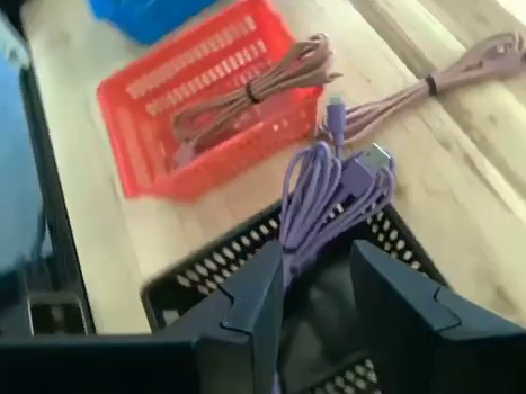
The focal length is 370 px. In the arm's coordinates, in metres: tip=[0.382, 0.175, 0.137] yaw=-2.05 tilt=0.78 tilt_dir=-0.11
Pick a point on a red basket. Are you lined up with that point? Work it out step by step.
Red basket: pixel (169, 135)
Where the gripper would land if it went straight down: (379, 294)
Offset right in the image ≈ -0.168 m
Offset up in the image ≈ 0.139 m
Image right, in the arm's axes = (cos(yaw), sin(yaw)) = (cos(-2.05), sin(-2.05)) = (-0.461, -0.887)
Image up, in the arm's axes = (-sin(yaw), cos(yaw)) = (0.887, -0.461)
Move = offset right · image right + offset up · image up = -0.168 · (-0.461, -0.887) + 0.139 · (0.887, -0.461) = (0.201, 0.085) m
Target = tip + move = (0.382, 0.175) + (0.201, 0.085) = (0.583, 0.260) m
Length of the move = √(0.201² + 0.085²) = 0.218 m
Lined up (within 0.02 m)? 0.218 ≥ 0.02, so no
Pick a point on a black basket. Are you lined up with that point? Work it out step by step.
Black basket: pixel (215, 269)
Where the gripper would land if it went straight down: (379, 294)
Offset right in the image ≈ -0.098 m
Offset up in the image ≈ 0.015 m
Image right, in the arm's axes = (cos(yaw), sin(yaw)) = (cos(-2.05), sin(-2.05)) = (-0.461, -0.887)
Image up, in the arm's axes = (-sin(yaw), cos(yaw)) = (0.887, -0.461)
Move = offset right · image right + offset up · image up = -0.098 · (-0.461, -0.887) + 0.015 · (0.887, -0.461) = (0.058, 0.080) m
Target = tip + move = (0.382, 0.175) + (0.058, 0.080) = (0.440, 0.255) m
Length of the move = √(0.058² + 0.080²) = 0.099 m
Lined up (within 0.02 m)? 0.099 ≥ 0.02, so no
